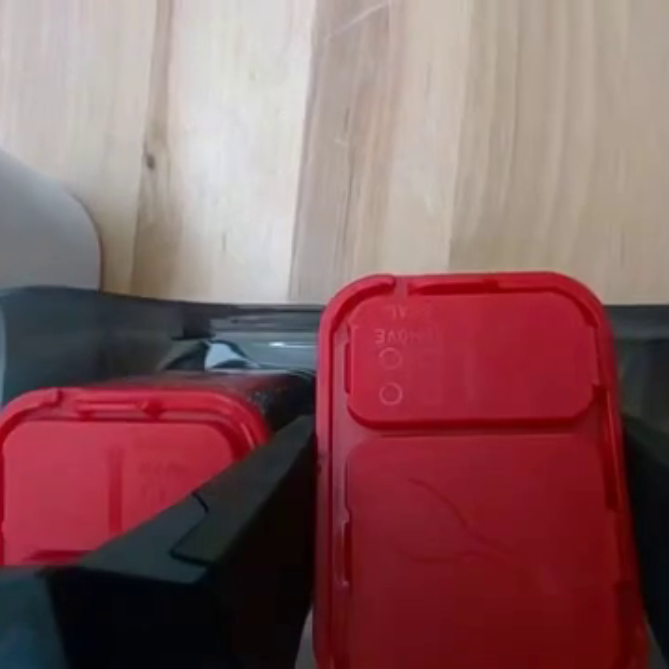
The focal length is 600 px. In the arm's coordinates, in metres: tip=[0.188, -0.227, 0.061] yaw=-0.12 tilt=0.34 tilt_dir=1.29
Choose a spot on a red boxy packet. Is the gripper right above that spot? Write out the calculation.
Red boxy packet: at (471, 502)
Where the gripper would land: (454, 445)
Offset right in the picture ~ -0.002 m
Offset up in the picture ~ -0.004 m
Picture right, in the arm's axes = (cos(yaw), sin(yaw)) = (cos(-0.12), sin(-0.12)) = (0.993, -0.120)
Picture up, in the arm's axes = (-sin(yaw), cos(yaw)) = (0.120, 0.993)
Move = offset right * picture right + offset up * picture up = -0.002 * (0.993, -0.120) + (-0.004) * (0.120, 0.993) = (-0.002, -0.004) m
Target = tip + move = (0.188, -0.227) + (-0.002, -0.004) = (0.186, -0.231) m
Distance to move = sqrt((-0.002)**2 + (-0.004)**2) = 0.004 m
Lined up (within 0.02 m)? 0.004 < 0.02, so yes
